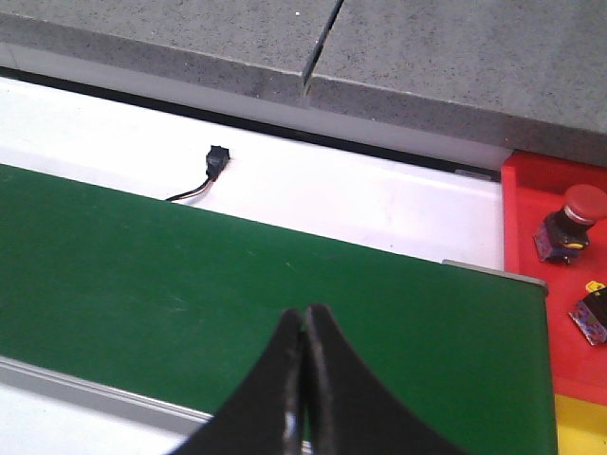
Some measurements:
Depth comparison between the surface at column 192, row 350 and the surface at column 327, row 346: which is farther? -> The surface at column 192, row 350 is further.
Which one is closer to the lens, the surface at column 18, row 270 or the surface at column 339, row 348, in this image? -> It's the surface at column 339, row 348.
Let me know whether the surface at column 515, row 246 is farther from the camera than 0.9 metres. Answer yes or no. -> no
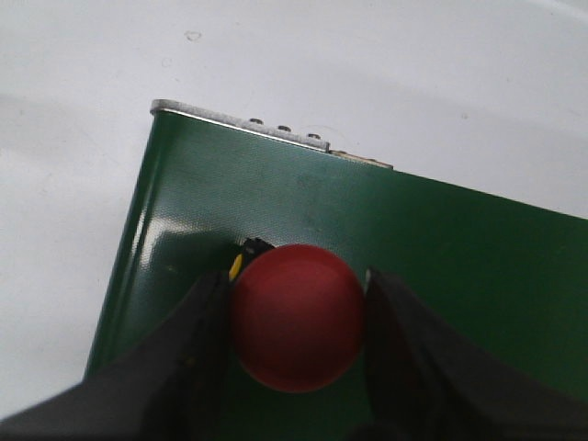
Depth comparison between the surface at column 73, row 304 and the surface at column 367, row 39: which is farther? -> The surface at column 367, row 39 is further.
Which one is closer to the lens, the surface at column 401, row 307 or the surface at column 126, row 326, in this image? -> It's the surface at column 401, row 307.
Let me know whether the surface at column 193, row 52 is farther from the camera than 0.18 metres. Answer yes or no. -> yes
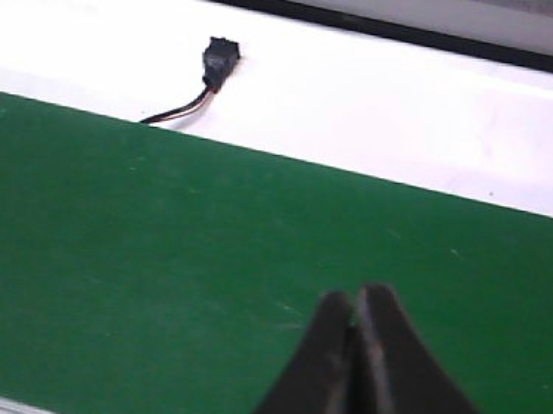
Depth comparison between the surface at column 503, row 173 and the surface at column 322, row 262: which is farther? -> The surface at column 503, row 173 is further.
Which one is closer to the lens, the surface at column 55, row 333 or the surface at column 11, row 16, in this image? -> It's the surface at column 55, row 333.
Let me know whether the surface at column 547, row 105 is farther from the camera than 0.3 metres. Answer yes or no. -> yes
